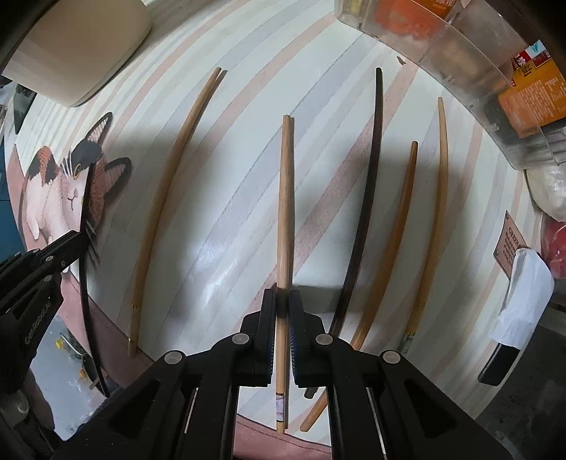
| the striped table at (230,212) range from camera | 13.8 cm |
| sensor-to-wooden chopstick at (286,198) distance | 12.5 cm |
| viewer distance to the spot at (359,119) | 12.8 cm |
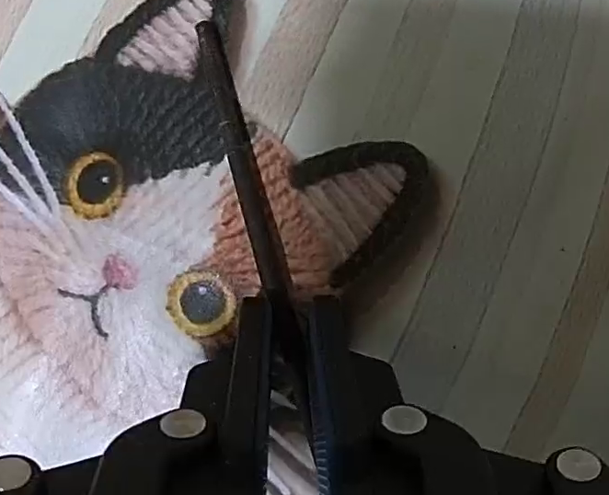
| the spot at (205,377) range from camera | 9.4 cm |
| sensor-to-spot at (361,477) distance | 7.1 cm |
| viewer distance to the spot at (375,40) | 13.4 cm |
